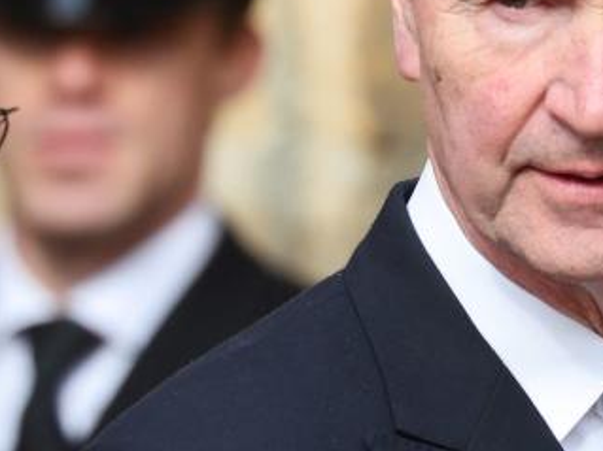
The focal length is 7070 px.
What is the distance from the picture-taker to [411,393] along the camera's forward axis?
5228 millimetres

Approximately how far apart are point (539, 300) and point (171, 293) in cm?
487

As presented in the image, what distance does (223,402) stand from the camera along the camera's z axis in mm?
5147

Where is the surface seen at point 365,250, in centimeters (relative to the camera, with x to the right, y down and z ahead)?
(5, 2, 544)

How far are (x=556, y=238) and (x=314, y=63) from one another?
23.5 ft

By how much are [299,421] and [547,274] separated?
0.22 meters

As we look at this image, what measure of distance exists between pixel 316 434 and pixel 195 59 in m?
5.34

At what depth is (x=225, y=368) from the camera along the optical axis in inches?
205

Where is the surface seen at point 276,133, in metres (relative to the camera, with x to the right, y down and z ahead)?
(-0.04, -0.16, 12.33)

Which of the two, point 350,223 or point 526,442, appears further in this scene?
point 350,223

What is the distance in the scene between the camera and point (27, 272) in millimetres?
10392

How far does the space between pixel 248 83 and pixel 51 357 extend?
90 cm

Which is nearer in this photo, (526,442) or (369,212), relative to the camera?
(526,442)

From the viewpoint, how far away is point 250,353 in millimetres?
5253

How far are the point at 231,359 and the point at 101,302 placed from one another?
195 inches

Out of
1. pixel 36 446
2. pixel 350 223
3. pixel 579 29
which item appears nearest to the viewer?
pixel 579 29

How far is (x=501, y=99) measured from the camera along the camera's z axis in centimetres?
511

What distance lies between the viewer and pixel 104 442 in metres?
5.12

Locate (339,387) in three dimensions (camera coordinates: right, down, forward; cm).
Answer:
(3, 12, 523)

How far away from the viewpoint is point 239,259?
1029cm

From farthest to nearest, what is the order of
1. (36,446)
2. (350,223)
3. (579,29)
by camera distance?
(350,223) → (36,446) → (579,29)

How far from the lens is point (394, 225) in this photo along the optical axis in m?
5.43

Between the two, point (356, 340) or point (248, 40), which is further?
point (248, 40)
